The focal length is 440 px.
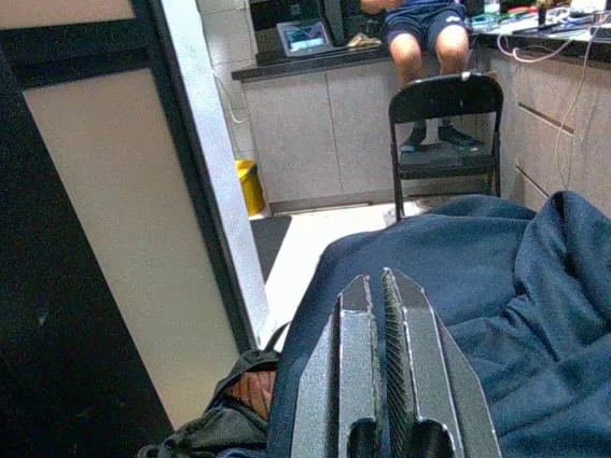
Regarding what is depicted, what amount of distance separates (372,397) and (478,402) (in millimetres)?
18

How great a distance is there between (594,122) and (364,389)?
123.7 centimetres

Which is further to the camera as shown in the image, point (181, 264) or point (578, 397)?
point (181, 264)

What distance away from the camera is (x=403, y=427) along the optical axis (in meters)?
0.070

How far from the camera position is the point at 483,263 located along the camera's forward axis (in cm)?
21.5

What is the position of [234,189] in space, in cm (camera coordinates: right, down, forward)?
(-18.3, -10.3, 114.8)

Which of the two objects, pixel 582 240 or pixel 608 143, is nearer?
pixel 582 240

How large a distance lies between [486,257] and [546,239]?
0.029 m

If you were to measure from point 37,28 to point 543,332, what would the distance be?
2.681 ft

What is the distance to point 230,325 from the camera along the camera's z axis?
3.628ft

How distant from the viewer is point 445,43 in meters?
1.557

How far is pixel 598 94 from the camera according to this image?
102.3 cm

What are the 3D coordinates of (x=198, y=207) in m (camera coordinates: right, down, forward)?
(-0.236, -0.048, 0.988)

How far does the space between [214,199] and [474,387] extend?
0.979 m

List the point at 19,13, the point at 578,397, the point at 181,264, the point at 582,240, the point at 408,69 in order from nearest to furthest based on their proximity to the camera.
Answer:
the point at 578,397 < the point at 582,240 < the point at 19,13 < the point at 181,264 < the point at 408,69

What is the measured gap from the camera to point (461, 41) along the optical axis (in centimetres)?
154.3

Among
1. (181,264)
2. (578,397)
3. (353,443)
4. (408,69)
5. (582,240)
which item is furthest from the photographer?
(408,69)

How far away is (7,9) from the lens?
0.662m

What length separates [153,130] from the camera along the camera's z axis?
0.895 meters

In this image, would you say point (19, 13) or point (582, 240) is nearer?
point (582, 240)

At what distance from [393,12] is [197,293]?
1.364 metres

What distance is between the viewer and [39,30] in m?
0.703

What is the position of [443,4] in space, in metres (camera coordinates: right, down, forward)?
(0.530, -0.861, 1.669)
